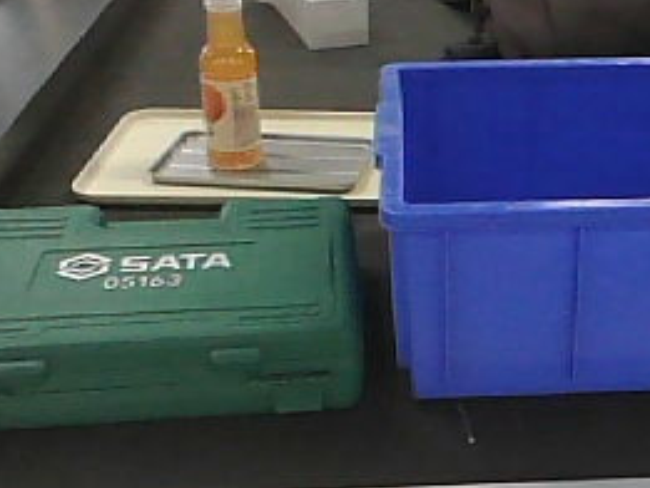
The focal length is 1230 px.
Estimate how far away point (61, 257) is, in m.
1.038
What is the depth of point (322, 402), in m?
0.948
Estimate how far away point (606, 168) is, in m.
1.235
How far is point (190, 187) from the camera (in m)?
1.321
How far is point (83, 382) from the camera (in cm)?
92.0
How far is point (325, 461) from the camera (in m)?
0.940
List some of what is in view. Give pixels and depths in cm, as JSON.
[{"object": "dark grey cloth bundle", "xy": [559, 8], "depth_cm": 160.9}, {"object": "green SATA tool case", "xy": [36, 314], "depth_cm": 95.3}]
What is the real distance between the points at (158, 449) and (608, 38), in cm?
89.3
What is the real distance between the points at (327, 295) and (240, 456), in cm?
14.4
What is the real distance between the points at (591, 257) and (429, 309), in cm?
12.8
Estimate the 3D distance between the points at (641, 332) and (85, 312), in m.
0.432
